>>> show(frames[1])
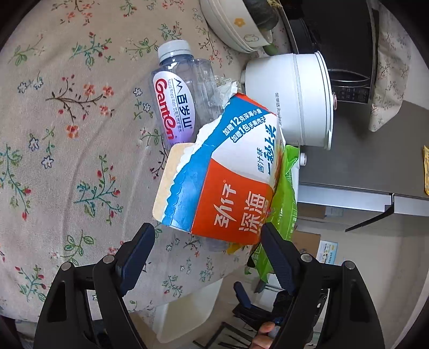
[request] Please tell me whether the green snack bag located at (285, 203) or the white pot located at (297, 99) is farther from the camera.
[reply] the white pot
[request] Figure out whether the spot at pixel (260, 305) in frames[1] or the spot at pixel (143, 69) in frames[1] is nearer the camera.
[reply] the spot at pixel (143, 69) in frames[1]
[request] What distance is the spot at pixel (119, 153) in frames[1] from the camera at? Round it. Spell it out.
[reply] thirteen centimetres
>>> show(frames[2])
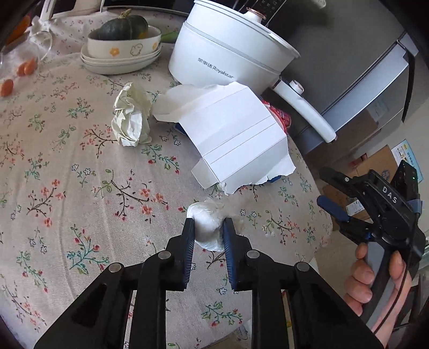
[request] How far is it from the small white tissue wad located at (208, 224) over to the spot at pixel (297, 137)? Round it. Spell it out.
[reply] forty-nine centimetres
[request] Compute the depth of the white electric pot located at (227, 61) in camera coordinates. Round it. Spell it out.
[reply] twenty-one centimetres
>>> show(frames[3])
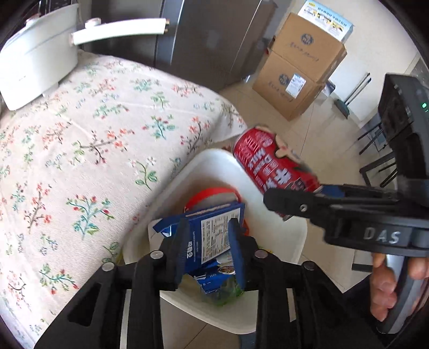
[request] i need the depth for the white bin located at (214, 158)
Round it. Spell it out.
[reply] twenty-seven centimetres
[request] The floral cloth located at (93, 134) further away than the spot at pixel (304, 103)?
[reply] nope
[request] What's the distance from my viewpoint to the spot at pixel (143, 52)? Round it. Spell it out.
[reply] thirty-five centimetres
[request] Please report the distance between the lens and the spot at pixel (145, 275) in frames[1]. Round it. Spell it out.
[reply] sixteen centimetres
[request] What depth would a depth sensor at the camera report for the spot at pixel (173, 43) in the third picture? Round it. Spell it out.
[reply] thirty-two centimetres
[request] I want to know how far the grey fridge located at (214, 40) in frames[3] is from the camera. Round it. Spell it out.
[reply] forty-four centimetres
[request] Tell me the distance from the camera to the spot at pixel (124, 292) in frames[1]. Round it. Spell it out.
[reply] five centimetres
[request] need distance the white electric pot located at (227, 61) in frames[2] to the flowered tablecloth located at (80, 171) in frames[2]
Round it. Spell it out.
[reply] twenty-six centimetres
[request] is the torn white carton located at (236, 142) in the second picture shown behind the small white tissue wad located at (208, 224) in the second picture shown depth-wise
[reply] yep
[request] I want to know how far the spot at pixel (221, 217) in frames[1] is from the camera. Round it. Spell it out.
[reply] twelve centimetres
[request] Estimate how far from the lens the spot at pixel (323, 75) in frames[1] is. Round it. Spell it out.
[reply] twenty centimetres
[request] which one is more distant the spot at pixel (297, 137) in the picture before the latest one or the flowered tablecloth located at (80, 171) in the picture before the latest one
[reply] the spot at pixel (297, 137) in the picture before the latest one
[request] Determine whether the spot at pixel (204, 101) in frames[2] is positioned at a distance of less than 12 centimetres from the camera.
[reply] nope
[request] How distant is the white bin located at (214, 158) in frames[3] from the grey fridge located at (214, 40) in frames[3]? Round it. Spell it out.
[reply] fifty centimetres
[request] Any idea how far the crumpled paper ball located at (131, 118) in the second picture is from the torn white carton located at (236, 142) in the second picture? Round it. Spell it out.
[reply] fourteen centimetres
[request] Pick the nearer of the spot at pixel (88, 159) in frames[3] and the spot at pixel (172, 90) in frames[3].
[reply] the spot at pixel (88, 159) in frames[3]
